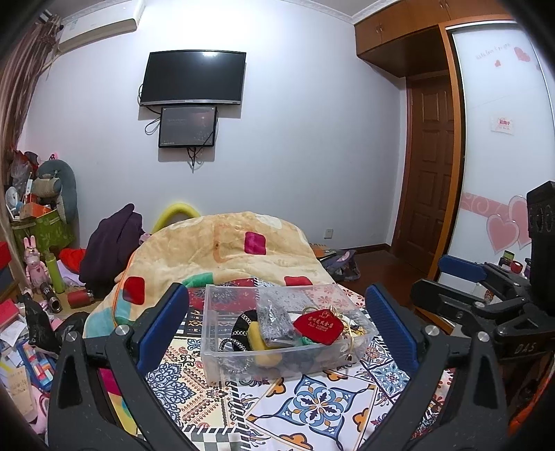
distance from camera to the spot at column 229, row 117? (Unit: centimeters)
137.4 centimeters
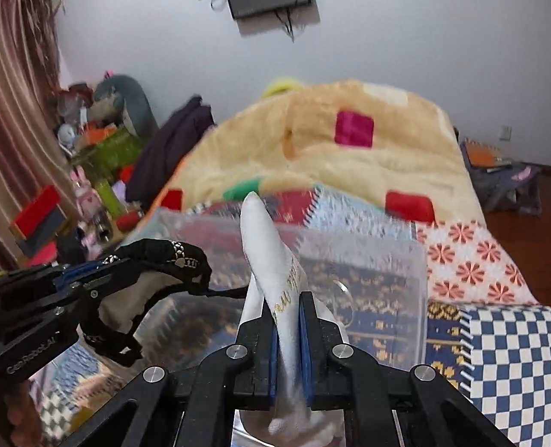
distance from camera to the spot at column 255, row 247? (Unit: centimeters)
12.3 centimeters
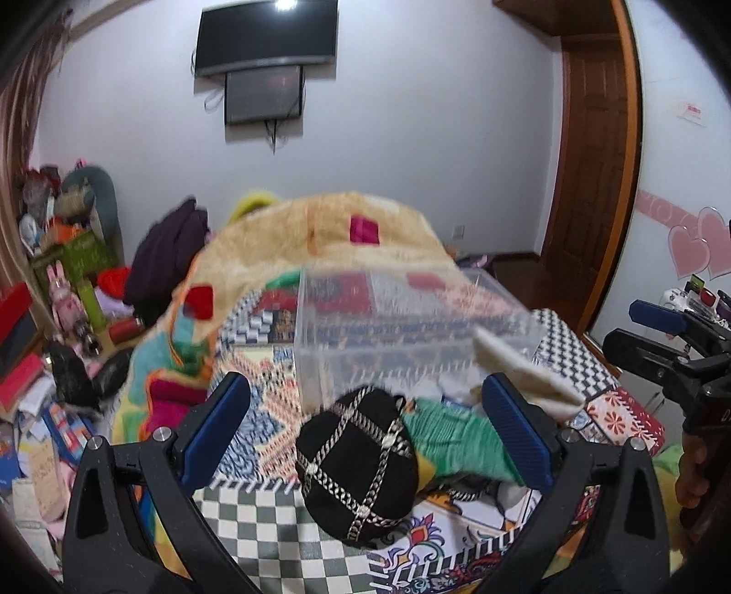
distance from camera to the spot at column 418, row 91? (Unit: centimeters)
128.3 centimeters
